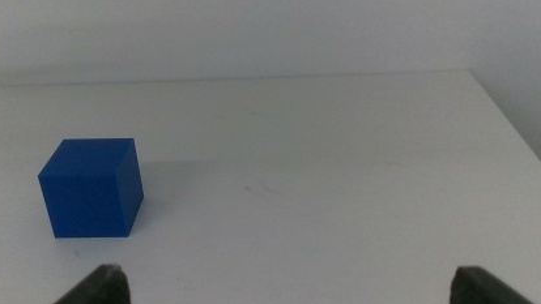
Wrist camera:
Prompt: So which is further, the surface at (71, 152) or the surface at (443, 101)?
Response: surface at (443, 101)

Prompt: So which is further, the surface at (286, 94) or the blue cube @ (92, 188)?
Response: surface at (286, 94)

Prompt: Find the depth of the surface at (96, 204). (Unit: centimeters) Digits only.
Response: 39.5

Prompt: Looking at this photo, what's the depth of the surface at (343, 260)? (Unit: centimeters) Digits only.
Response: 38.4

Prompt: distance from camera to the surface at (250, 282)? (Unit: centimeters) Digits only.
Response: 36.8

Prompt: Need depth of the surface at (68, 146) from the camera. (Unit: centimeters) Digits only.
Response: 41.6

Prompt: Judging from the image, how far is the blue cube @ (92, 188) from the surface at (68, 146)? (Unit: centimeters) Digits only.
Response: 4.7

